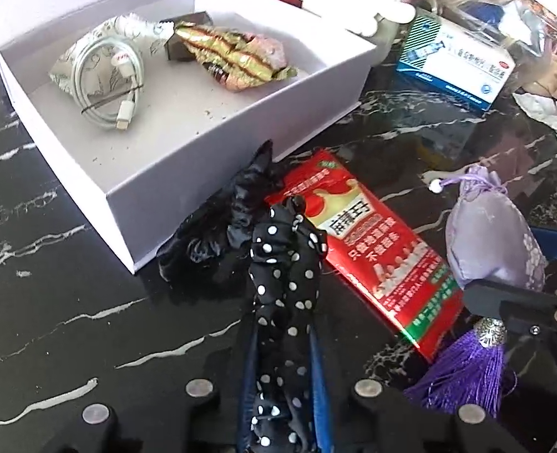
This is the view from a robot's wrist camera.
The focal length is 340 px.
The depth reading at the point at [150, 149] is 0.213 m.
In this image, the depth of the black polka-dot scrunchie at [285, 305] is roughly 0.118 m.
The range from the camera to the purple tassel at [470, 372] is 0.134 m.
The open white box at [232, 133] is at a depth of 0.164 m.
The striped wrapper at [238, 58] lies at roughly 0.225 m from the camera.
